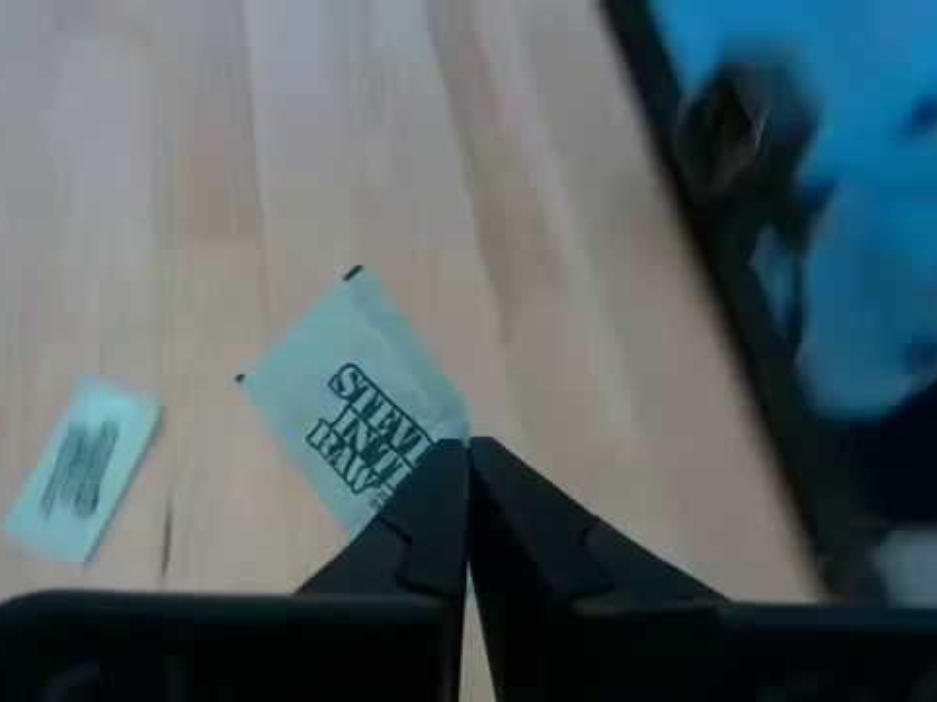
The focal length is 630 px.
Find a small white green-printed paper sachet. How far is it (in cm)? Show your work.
Location: (92, 455)
Edge pixels: (37, 555), (128, 391)
Apparent size = sqrt((128 - 37)**2 + (555 - 391)**2) = 188 px
Physical size ~ 6.6 cm
Depth = focal length * physical size / apparent size = 630 * 6.6 / 188 = 22.1 cm
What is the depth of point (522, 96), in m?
0.31
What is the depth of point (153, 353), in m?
0.25
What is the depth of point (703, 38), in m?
0.32
